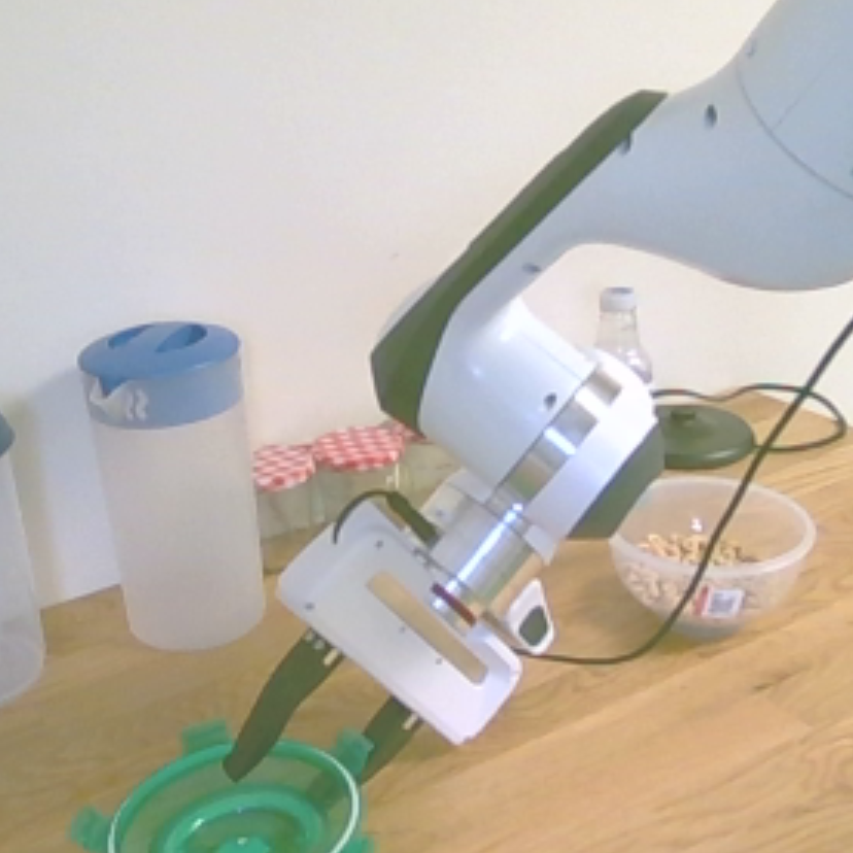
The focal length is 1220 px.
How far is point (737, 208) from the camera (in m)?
0.519
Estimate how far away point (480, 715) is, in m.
0.825
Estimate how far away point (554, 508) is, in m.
0.689
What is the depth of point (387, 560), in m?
0.738
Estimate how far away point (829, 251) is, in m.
0.514
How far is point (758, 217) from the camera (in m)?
0.515
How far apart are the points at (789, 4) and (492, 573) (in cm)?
37.8
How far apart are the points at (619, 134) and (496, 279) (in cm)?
10.7
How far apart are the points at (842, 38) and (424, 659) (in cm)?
45.2
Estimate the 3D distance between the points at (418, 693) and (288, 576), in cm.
12.6
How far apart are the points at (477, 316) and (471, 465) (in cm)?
9.2
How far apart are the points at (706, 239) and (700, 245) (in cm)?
0.5
